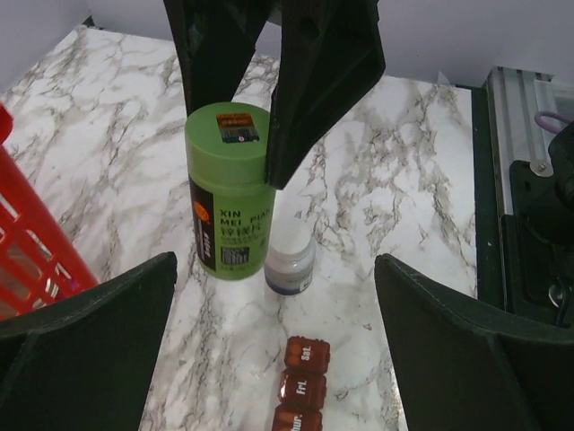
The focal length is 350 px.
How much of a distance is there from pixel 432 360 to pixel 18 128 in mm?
614

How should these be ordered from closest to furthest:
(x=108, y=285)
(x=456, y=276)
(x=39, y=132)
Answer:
(x=108, y=285) < (x=456, y=276) < (x=39, y=132)

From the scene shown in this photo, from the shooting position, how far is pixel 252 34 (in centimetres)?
19.5

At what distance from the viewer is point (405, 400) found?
112 mm

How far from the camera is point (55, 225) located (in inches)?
10.08

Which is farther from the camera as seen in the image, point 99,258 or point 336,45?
point 99,258

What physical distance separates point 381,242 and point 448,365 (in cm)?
33.0

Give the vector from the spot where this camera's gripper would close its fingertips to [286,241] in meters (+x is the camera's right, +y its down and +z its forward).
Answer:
(0.004, 0.000, 0.155)

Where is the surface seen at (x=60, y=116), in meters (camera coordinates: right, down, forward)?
(-0.339, -0.153, 0.515)

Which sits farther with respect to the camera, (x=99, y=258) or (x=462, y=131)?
(x=462, y=131)

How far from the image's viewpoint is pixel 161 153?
475 millimetres

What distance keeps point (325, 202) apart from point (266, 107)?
7.52 inches

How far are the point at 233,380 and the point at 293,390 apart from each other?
6.1 cm

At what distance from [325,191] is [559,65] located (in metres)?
0.441

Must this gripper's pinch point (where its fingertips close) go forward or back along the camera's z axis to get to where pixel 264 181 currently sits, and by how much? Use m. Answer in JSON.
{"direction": "forward", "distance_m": 0.029}

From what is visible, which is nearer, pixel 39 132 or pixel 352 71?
pixel 352 71

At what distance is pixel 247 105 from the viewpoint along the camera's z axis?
192mm

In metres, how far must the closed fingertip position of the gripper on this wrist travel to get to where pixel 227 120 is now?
0.080

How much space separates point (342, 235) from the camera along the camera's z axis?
408 millimetres

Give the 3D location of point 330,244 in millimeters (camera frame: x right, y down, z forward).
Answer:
(47, 28, 402)

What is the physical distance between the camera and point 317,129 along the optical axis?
0.177 meters

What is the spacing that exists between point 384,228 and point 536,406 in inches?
14.36

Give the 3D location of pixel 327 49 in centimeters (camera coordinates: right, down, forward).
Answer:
(1.6, -7.1, 14.7)

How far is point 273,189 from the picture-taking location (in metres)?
0.190

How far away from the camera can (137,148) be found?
18.89 inches

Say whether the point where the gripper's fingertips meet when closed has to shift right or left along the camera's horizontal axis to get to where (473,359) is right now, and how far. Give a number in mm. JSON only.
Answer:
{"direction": "right", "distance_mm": 43}

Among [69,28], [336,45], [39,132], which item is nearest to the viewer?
[336,45]
